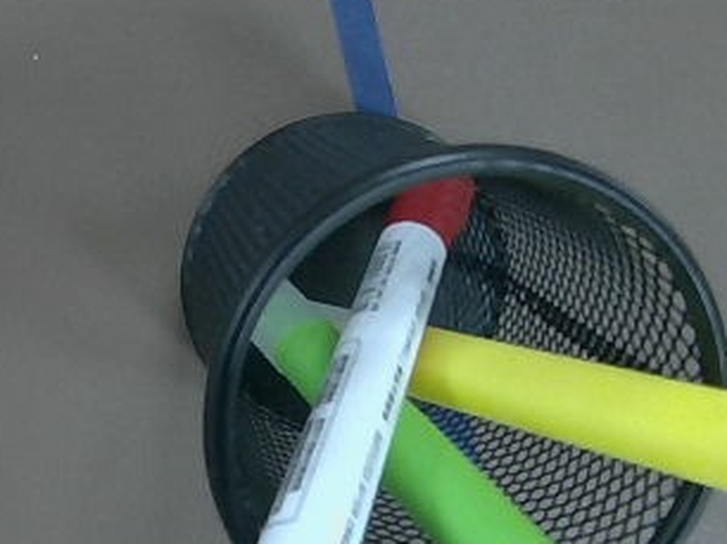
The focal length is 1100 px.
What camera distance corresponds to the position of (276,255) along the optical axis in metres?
0.181

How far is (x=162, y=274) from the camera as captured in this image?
27.0cm

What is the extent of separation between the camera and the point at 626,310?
0.721 ft

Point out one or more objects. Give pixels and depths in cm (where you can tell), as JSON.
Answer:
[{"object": "black mesh cup", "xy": [238, 238]}, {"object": "yellow pen", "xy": [614, 414], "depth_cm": 17.9}]

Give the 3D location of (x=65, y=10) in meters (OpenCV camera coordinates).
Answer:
(-0.070, -0.061, 0.250)

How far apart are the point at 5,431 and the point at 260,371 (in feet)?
0.222

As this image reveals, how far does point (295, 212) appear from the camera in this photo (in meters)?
0.205

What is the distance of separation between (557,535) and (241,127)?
115mm

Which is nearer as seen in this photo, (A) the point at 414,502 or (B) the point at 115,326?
(A) the point at 414,502

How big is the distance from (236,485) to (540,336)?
0.099 metres

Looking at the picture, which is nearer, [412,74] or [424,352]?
[424,352]

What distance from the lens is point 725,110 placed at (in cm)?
29.5

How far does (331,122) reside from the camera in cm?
26.0

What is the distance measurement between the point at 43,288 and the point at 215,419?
0.099 metres

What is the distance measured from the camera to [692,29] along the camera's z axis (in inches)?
11.32

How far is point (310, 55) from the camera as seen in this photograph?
0.266 m

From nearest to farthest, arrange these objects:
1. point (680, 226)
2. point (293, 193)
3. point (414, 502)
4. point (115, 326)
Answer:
point (414, 502)
point (293, 193)
point (115, 326)
point (680, 226)

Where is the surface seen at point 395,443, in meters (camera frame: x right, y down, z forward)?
(0.005, 0.030, 0.201)
